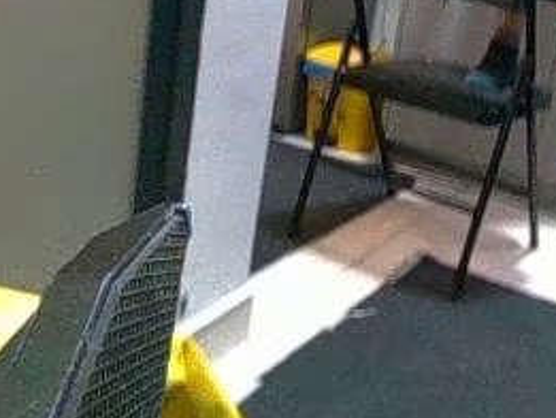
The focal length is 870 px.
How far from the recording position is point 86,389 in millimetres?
80

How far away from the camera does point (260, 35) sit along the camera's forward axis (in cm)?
121.1

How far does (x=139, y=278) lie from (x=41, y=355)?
1.4 centimetres

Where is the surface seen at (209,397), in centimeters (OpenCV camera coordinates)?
(-2.5, 7.1, 34.4)

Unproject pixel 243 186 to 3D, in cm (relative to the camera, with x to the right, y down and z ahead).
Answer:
(-4.8, -3.5, 129.5)

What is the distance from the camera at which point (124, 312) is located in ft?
0.29

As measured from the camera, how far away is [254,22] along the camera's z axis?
1.19 meters

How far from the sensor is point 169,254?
10.1 cm

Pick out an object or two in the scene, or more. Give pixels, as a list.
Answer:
- folding chair (442, 33)

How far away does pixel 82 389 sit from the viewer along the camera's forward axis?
79 millimetres

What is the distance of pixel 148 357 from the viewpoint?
99 mm

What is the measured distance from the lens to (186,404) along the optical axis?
338mm
